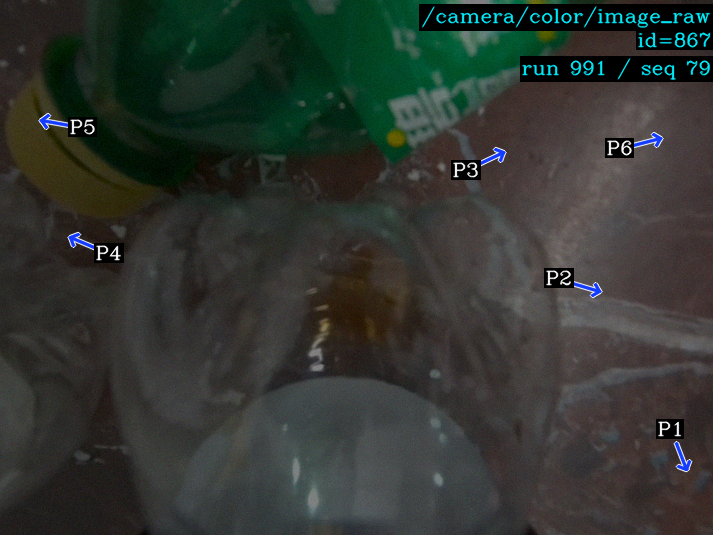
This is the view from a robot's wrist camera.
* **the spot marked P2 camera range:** 0.087 meters.
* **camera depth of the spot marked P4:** 0.103 meters.
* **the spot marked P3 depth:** 0.083 meters.
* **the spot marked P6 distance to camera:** 0.079 meters.
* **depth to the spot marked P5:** 0.064 meters.
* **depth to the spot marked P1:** 0.094 meters.
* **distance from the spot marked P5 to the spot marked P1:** 0.151 meters.
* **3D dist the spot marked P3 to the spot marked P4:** 0.116 meters.
